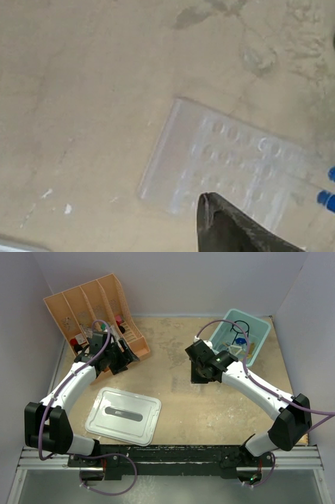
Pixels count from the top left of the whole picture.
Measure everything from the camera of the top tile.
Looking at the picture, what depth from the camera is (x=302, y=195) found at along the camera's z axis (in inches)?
20.63

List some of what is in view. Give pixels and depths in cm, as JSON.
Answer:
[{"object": "rack", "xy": [223, 168], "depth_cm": 42.7}]

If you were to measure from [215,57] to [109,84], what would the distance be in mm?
95

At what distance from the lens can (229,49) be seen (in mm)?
389

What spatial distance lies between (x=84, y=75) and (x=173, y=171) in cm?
11.5

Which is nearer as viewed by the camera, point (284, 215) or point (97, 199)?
point (97, 199)

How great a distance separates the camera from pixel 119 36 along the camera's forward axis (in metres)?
0.318

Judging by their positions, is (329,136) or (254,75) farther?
(329,136)

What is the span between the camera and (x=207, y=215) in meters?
0.137

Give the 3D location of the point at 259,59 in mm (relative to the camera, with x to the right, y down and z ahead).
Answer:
(71, -53, 416)

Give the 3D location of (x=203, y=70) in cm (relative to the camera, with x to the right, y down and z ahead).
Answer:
(2.5, -4.0, 37.7)

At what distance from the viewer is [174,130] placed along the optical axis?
37.6 centimetres

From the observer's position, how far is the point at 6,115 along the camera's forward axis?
281 mm

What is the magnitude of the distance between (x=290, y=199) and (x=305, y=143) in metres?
0.055

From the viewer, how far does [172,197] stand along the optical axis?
0.395 meters

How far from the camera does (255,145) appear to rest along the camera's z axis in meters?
0.446

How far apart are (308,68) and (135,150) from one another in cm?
19.5

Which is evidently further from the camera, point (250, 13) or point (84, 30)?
point (250, 13)
